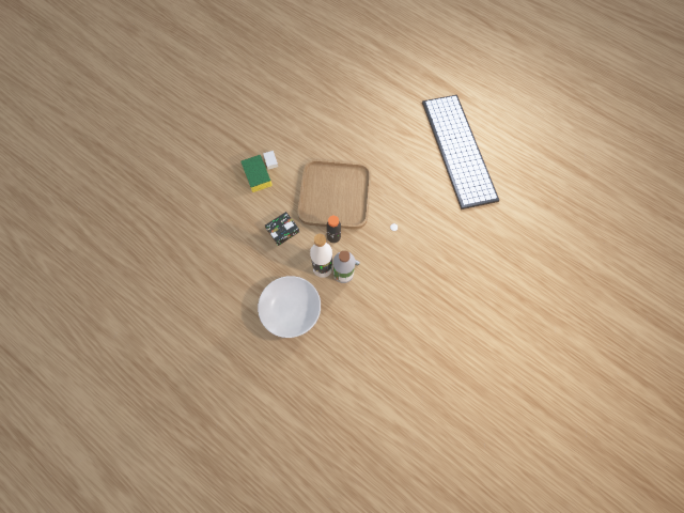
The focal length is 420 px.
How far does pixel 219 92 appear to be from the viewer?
1.505 meters

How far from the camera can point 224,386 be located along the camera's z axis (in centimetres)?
116.0

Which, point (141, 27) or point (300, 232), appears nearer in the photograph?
point (300, 232)

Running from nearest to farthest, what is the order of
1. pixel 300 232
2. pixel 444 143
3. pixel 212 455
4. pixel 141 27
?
pixel 212 455, pixel 300 232, pixel 444 143, pixel 141 27

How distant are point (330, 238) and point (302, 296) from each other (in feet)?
0.638

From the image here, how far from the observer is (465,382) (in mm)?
1171

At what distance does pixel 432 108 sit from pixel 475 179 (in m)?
0.305

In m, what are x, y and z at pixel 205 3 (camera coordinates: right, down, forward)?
(-0.535, -0.993, 1.652)

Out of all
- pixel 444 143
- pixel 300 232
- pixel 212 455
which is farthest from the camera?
pixel 444 143

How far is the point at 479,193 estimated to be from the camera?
135.7cm

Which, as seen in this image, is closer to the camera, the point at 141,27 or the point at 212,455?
the point at 212,455

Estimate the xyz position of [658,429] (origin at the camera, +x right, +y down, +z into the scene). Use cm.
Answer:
(85.5, 46.6, 113.5)

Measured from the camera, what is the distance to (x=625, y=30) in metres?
1.630

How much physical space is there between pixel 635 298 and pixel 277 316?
1069 millimetres

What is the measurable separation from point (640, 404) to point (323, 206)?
41.95 inches

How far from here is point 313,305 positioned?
1224mm

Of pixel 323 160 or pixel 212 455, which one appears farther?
pixel 323 160

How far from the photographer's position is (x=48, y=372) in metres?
1.167

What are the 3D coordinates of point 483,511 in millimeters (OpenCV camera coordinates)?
(358, 645, 1064)

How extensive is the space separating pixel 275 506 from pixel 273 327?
44.9 centimetres

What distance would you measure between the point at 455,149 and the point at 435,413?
842 mm

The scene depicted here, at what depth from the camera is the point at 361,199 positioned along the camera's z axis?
1.361 metres

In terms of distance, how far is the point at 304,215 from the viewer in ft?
4.391
